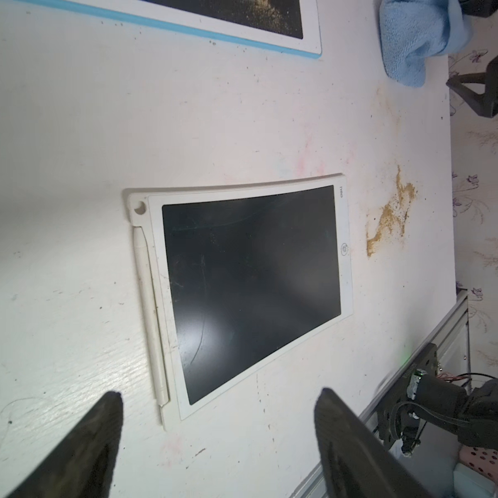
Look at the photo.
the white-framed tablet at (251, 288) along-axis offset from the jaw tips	0.140m
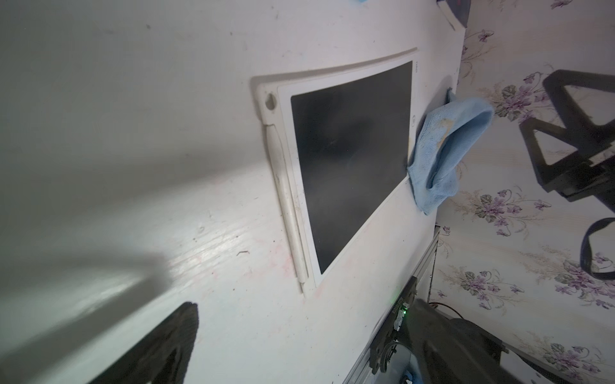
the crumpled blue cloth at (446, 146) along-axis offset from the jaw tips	0.335m
